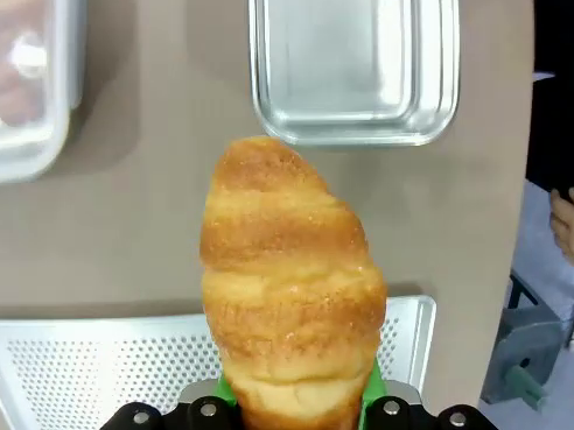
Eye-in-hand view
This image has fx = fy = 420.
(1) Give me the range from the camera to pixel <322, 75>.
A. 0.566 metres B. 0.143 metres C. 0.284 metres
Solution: C. 0.284 metres
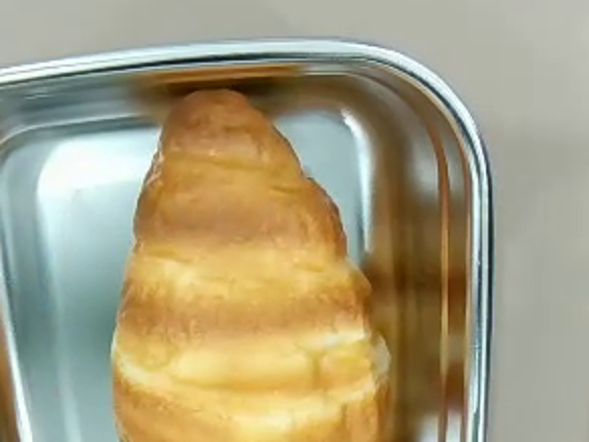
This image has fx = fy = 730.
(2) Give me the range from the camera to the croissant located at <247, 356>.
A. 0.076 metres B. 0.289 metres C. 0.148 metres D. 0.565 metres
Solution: C. 0.148 metres
